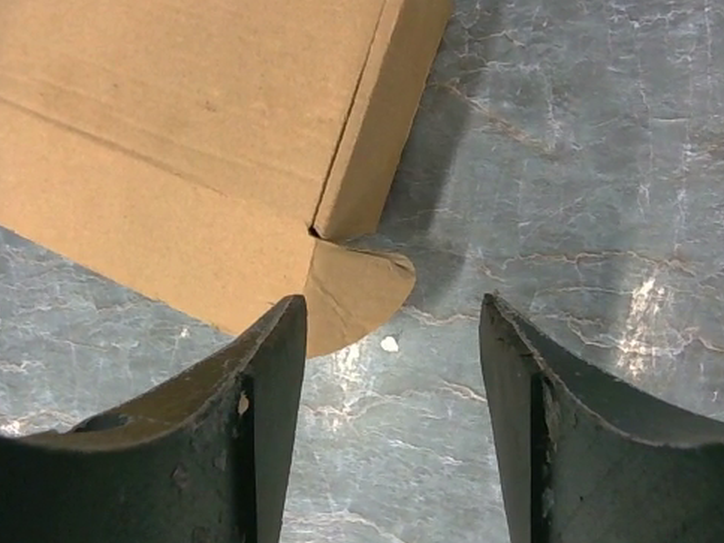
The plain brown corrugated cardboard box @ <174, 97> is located 11.1 cm from the end effector's fingertips.
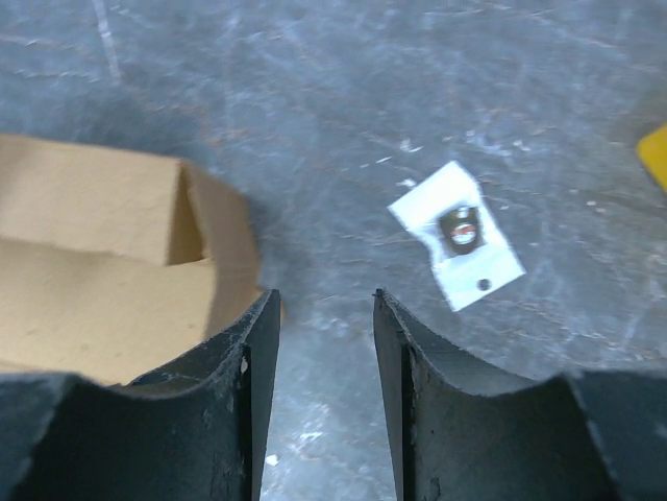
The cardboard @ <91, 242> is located 11.7 cm from the end effector's fingertips.
